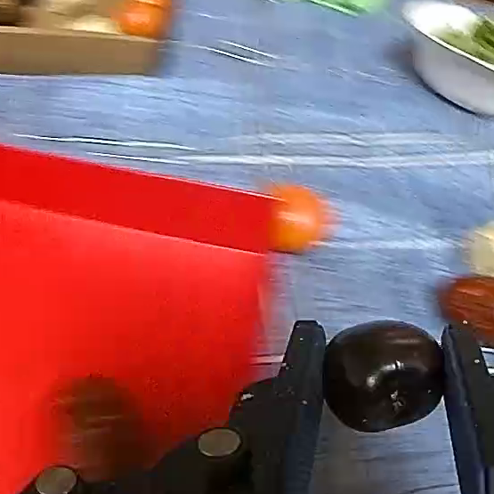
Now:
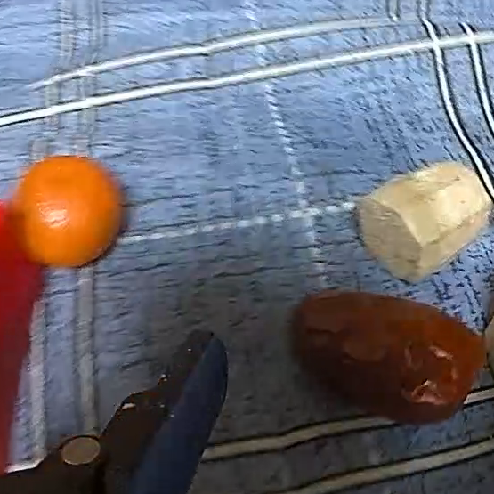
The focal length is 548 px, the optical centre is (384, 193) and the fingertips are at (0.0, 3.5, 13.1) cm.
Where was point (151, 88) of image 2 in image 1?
[321, 158]
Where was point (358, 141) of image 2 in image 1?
[455, 210]
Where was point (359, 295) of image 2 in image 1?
[484, 277]
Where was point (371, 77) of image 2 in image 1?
[459, 174]
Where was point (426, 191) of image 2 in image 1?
out of view
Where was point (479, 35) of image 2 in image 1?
out of view
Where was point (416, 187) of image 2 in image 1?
out of view
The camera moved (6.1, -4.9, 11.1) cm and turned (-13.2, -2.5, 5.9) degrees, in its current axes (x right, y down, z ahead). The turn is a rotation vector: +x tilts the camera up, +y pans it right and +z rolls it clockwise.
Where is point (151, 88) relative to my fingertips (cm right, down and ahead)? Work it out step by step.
Same point in image 1: (321, 158)
Lens distortion: too large to triangulate
Depth ≈ 19.6 cm
Right of the camera ≈ -9.0 cm
Down from the camera ≈ -4.1 cm
From the fingertips = (right, down, depth) − fingertips = (-9.0, -4.1, 19.6) − (0.0, 3.5, 13.1) = (-9.0, -7.6, 6.5) cm
Would the fingertips close on that exact spot? no
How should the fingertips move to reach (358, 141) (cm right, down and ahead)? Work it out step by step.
Same point in image 1: (455, 210)
Lens distortion: small
With the camera's turn undone = (455, 210) rotated by (13.2, 2.5, -5.9) degrees = (476, 73)
Parallax in x = 476 − 358 = 118 px
Pixels from centre = 476 − 384 = 92 px
Depth = (focal length × move right − pixels from centre × move ahead) ÷ parallax = (548 × 6.1 − 92 × 11.1) ÷ 118 = (3342.8 − 1021.2) ÷ 118 = 2321.6 ÷ 118 = 19.7 cm
Right of the camera = (x − centre x) × depth ÷ focal length = (358 − 384) × 19.7 ÷ 548 = -0.9 cm
Down from the camera = (y − centre y) × depth ÷ focal length = (141 − 193) × 19.7 ÷ 548 = -1.9 cm
From the fingertips = (right, down, depth) − fingertips = (-0.9, -1.9, 19.7) − (0.0, 3.5, 13.1) = (-0.9, -5.4, 6.6) cm
Would the fingertips close on that exact spot? no
